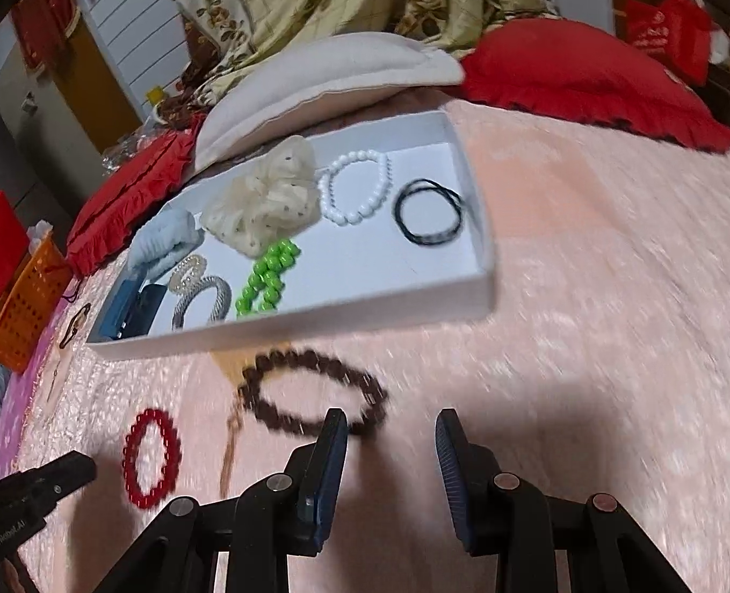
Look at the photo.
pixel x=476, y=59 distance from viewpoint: 35.8cm
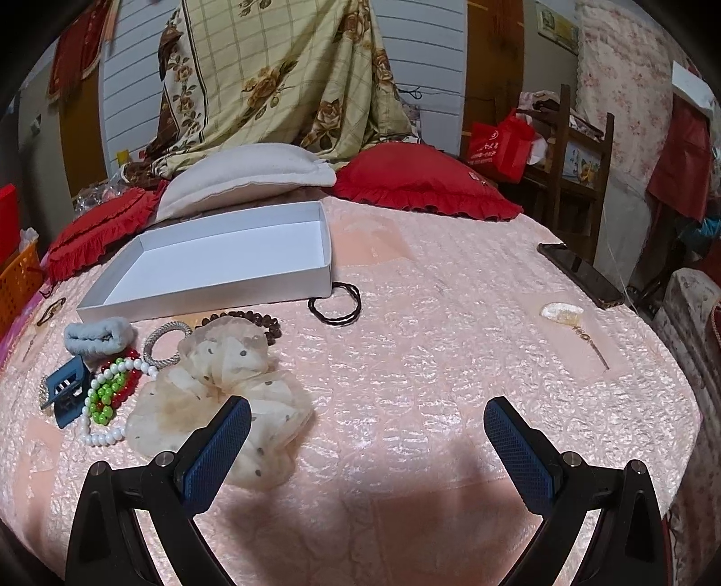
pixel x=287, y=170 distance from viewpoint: 45.1cm
